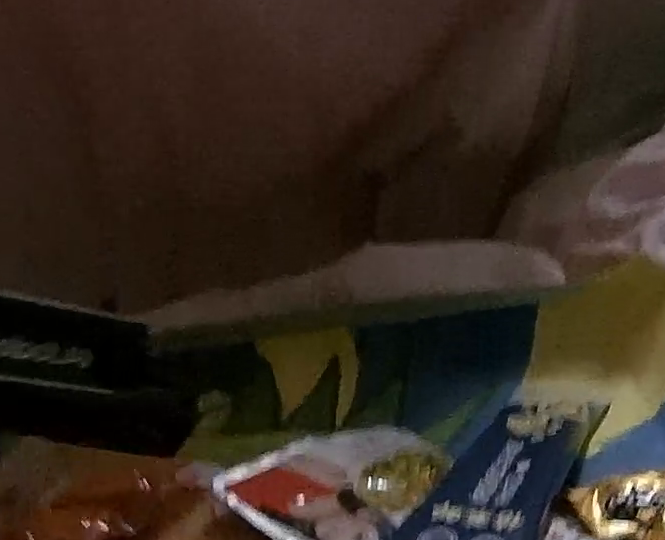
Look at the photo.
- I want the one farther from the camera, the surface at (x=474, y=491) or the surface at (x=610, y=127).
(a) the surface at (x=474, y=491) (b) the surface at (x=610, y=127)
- (b)
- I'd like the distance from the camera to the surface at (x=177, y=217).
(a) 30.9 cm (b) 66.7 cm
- (b)
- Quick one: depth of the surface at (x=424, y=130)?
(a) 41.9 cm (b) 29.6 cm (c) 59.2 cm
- (c)
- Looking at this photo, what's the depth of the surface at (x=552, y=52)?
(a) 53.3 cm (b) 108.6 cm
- (a)
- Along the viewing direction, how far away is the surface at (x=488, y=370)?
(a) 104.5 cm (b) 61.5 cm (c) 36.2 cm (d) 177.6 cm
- (c)
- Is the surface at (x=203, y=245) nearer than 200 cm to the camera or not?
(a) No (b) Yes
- (b)
